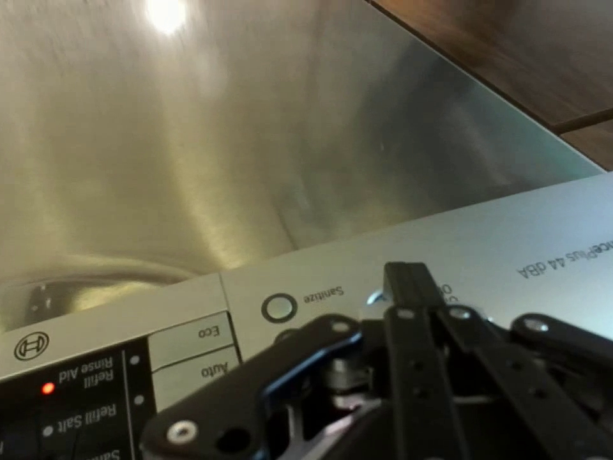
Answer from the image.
**Seen from the camera, which is farther off, the surface at 606,161 or the surface at 287,127?**
the surface at 287,127

**How far does the panel near 500,246 lie from the point of view of this shot? No need to be exact.**
about 195 mm

**What is the distance between the camera and the surface at 159,420? No need to be exact.**
about 89 mm

**The surface at 321,193 or the surface at 254,379: which one is nearer the camera?**
the surface at 254,379

**From the camera's point of view, is the surface at 561,290 more than 77 mm away? (Y/N)**
Y

**What distance is the surface at 299,227 from the camera at? No need to be exact.**
about 231 mm

**Distance of the panel near 500,246 relative to the surface at 287,127? No need to be exact.**
about 162 mm

